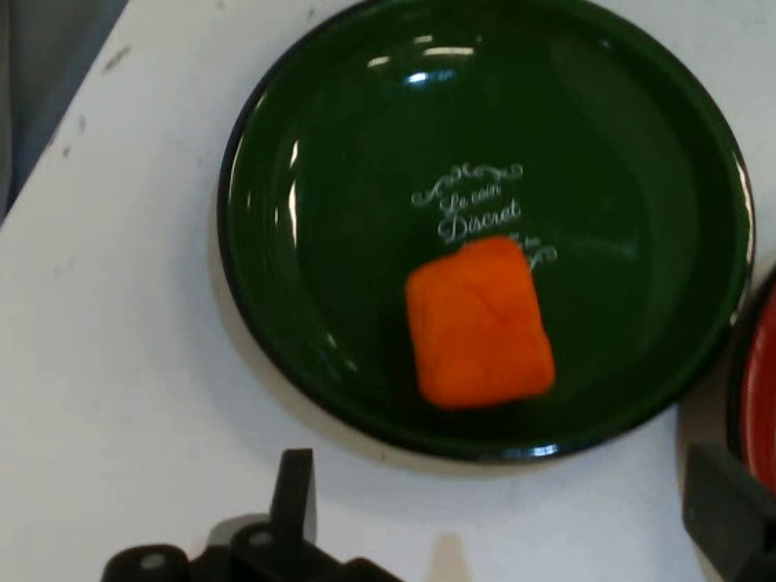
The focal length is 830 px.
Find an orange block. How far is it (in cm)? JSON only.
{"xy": [480, 340], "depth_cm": 31.0}
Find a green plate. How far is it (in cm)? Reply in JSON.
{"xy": [343, 204], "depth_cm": 38.7}
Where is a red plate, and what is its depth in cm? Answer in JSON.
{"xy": [762, 396], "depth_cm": 31.3}
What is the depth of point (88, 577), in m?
0.331
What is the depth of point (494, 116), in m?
0.402
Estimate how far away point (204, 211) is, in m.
0.392
